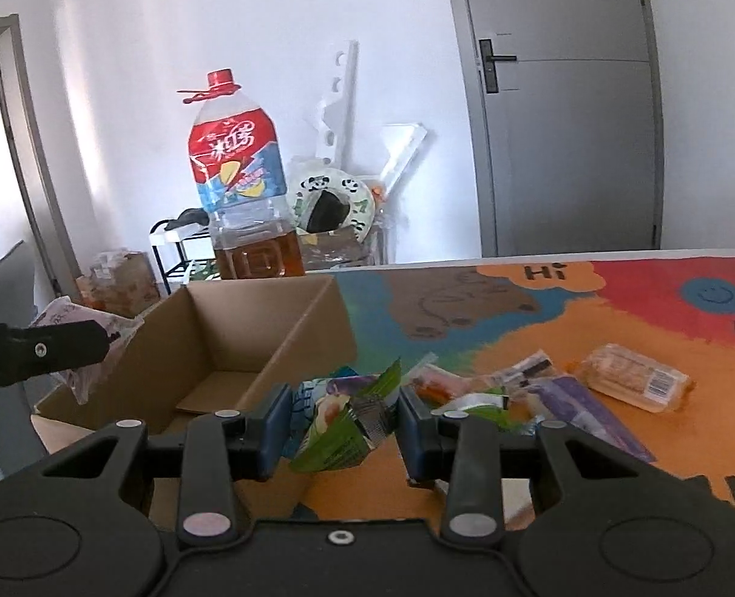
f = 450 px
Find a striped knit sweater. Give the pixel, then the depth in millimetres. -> no striped knit sweater in view
